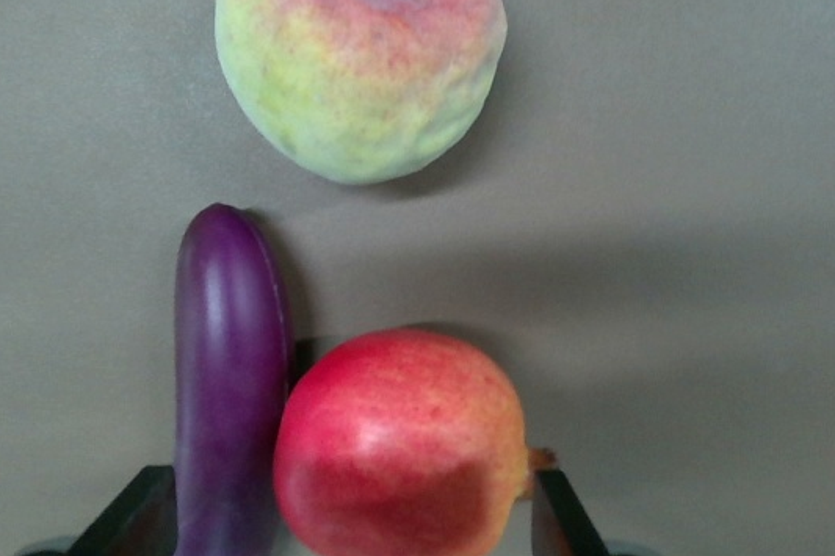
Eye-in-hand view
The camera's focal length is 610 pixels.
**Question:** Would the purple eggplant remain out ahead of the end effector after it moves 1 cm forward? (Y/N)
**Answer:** Y

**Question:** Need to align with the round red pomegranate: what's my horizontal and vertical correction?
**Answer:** right by 1.1 cm and up by 1.0 cm

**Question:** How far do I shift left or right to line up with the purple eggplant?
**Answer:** left by 4.0 cm

